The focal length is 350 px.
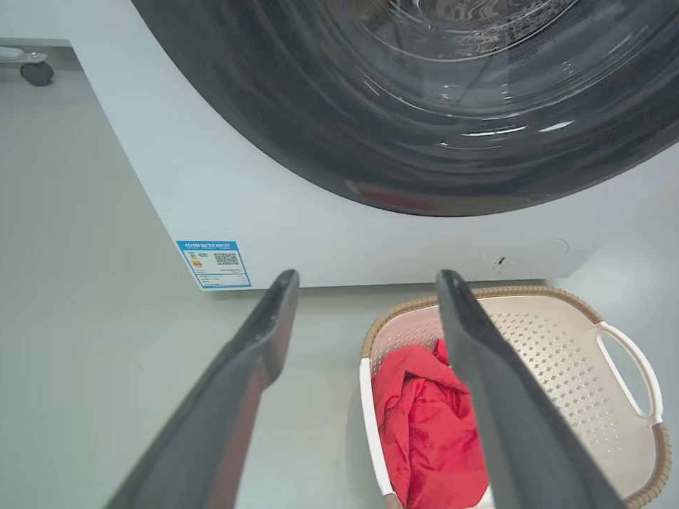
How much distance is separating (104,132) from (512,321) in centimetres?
86.3

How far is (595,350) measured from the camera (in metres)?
0.373

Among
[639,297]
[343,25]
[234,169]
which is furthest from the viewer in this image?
[639,297]

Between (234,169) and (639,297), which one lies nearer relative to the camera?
(234,169)

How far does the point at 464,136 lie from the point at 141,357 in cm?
48.1

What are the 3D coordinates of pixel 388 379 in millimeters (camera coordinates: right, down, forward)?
(54, 139, 372)

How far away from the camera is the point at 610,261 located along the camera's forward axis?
0.623m

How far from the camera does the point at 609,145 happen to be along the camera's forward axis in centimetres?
30.3

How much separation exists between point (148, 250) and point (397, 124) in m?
0.475

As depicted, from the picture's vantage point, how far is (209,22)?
0.223m

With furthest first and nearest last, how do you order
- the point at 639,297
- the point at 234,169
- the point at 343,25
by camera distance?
1. the point at 639,297
2. the point at 234,169
3. the point at 343,25

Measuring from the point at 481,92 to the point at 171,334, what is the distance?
19.05 inches

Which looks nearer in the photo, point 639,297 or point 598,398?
point 598,398

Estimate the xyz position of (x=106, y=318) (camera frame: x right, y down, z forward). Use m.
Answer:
(-0.332, 0.092, 0.505)

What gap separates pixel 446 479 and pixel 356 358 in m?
0.202

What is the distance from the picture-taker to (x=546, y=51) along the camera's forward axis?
0.284 m

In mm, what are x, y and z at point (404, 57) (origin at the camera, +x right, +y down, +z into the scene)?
(52, -158, 278)

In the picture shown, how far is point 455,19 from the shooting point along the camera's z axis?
277mm

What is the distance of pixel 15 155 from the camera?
70.1 cm

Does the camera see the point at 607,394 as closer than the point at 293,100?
No

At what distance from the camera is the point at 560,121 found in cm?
29.6

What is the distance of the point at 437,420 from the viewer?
0.338 m

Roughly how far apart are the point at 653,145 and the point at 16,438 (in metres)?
0.757
